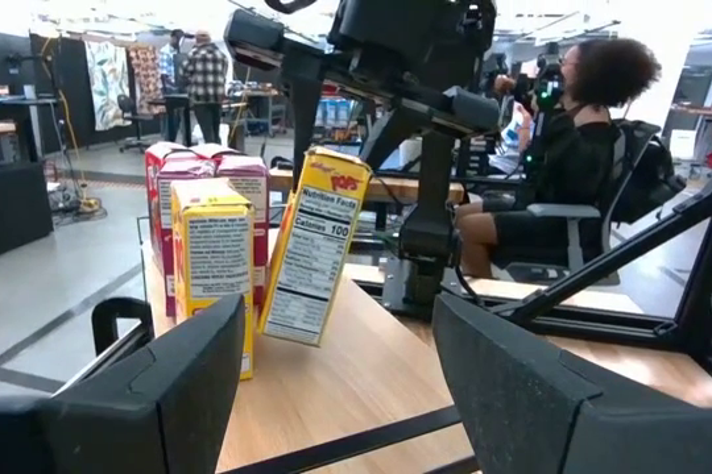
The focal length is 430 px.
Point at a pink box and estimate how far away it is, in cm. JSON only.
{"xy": [243, 169], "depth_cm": 34.4}
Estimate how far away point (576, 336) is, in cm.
61.9
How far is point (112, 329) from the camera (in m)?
0.59
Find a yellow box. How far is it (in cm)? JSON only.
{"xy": [325, 203], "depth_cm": 27.2}
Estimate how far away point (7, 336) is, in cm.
203.2
